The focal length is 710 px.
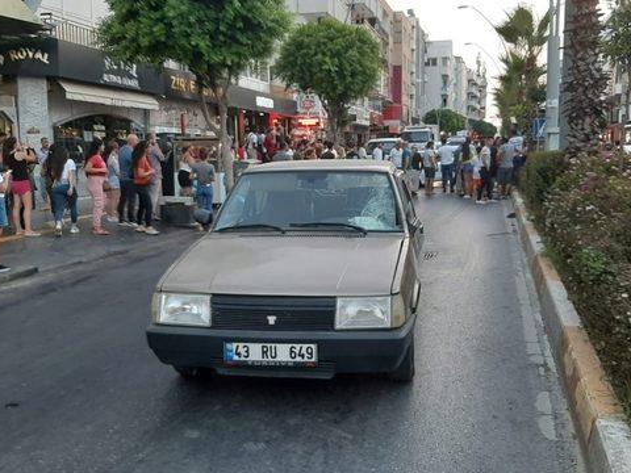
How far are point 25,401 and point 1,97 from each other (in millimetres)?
14526

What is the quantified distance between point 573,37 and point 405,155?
38.0 ft

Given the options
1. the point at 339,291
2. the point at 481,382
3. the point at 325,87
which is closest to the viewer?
the point at 339,291

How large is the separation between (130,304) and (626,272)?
5237 mm

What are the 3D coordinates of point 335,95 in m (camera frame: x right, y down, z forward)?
(0.91, -6.29, 31.56)

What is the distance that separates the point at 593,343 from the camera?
16.2 ft

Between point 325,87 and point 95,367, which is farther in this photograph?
point 325,87

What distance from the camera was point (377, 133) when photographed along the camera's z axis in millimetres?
62925

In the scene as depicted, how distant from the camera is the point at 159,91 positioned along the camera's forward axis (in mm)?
22846

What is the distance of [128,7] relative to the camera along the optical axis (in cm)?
1531

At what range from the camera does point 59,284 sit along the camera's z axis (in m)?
9.04

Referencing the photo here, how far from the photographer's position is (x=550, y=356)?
580cm

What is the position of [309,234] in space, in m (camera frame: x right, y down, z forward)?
(-0.04, -0.02, 5.41)

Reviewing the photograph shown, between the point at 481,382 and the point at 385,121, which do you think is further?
the point at 385,121

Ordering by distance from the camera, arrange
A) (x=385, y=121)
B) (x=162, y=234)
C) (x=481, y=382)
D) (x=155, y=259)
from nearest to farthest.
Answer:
(x=481, y=382) → (x=155, y=259) → (x=162, y=234) → (x=385, y=121)

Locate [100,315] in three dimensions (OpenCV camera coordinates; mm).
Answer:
(-2192, 812, 7307)

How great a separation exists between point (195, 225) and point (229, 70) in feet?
13.6

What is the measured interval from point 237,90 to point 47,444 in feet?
83.4

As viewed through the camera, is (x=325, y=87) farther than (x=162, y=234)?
Yes

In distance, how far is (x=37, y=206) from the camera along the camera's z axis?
1722 cm

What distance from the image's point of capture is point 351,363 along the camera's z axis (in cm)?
439

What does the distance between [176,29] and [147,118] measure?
28.7 ft

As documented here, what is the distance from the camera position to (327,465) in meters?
3.89
